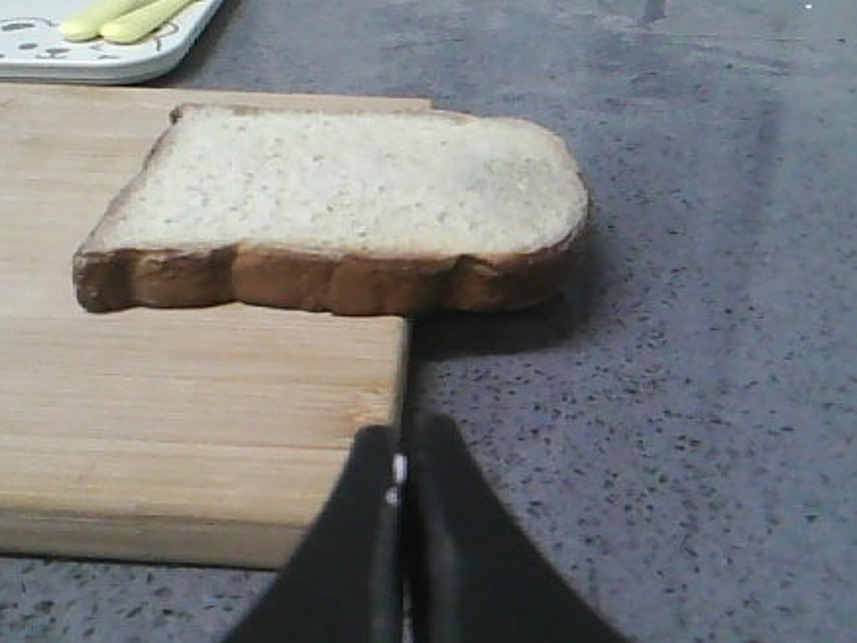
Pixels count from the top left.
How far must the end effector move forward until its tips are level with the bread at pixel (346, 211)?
About 6.2 inches, forward only.

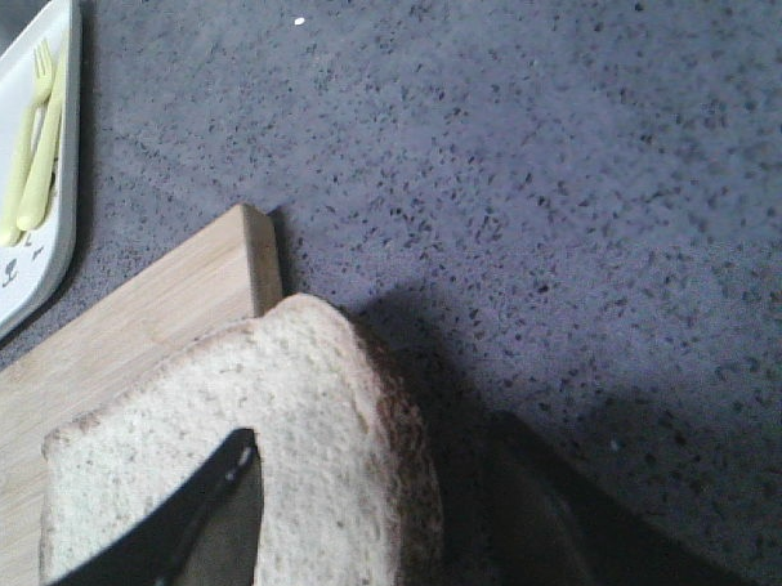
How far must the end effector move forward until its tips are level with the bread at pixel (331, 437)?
About 1.2 inches, forward only.

